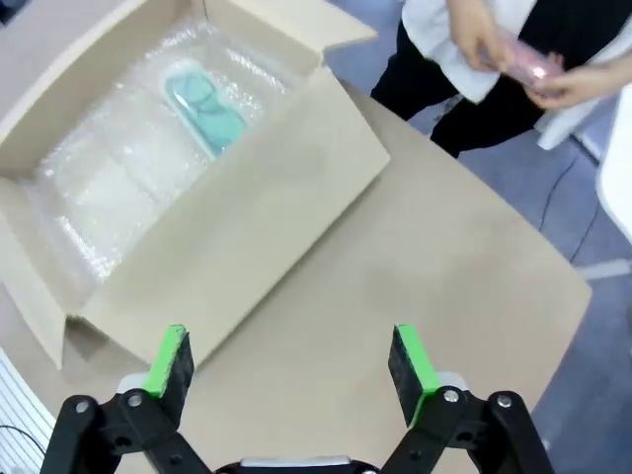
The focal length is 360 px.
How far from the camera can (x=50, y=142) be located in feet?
1.220

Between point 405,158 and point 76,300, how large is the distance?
1.303 feet

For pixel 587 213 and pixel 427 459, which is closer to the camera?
pixel 427 459

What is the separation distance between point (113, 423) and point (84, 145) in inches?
17.42

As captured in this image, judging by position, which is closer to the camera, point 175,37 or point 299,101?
point 299,101

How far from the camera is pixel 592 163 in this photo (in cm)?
137.1

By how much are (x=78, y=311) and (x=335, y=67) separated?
1.440m

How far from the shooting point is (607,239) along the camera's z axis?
1.302 meters

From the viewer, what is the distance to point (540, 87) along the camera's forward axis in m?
0.357

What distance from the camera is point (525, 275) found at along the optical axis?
0.395 m

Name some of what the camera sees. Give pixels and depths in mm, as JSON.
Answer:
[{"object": "pink case", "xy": [523, 61], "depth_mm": 353}]

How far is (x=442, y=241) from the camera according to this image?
0.398 metres

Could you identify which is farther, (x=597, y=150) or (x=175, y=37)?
(x=597, y=150)

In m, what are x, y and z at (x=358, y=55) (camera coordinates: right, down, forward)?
(0.189, -0.837, 1.439)

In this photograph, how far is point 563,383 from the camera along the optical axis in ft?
3.873

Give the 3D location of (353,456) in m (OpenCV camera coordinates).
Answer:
(0.041, 0.238, 0.352)

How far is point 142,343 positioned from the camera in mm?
308

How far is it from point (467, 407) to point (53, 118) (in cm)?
50.7
